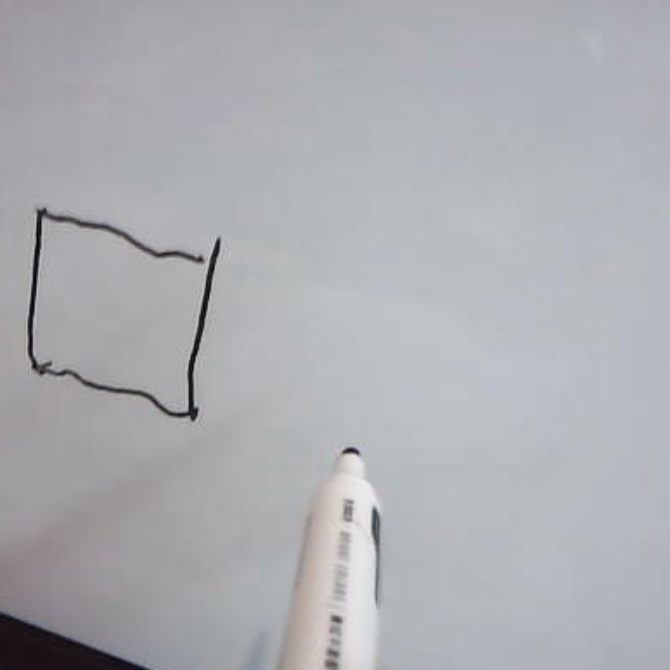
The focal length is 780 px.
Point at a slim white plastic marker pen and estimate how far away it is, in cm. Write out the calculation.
Position in the image: (329, 648)
Endpoints: (284, 636), (376, 648)
Apparent size = sqrt((376 - 284)^2 + (648 - 636)^2) = 93 px
Physical size ≈ 1.3 cm
Depth = focal length * physical size / apparent size = 780 * 1.3 / 93 = 10.9 cm
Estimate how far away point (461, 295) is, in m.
0.289
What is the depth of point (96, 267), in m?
0.319
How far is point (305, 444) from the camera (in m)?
0.328
